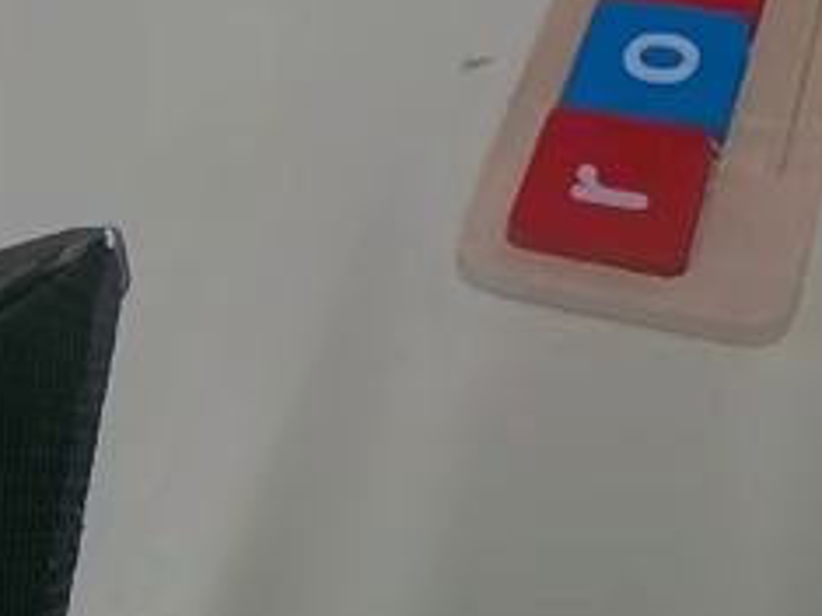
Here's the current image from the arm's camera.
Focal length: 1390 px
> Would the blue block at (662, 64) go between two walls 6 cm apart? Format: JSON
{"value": true}
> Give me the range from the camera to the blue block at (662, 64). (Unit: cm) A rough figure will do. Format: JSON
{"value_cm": 26}
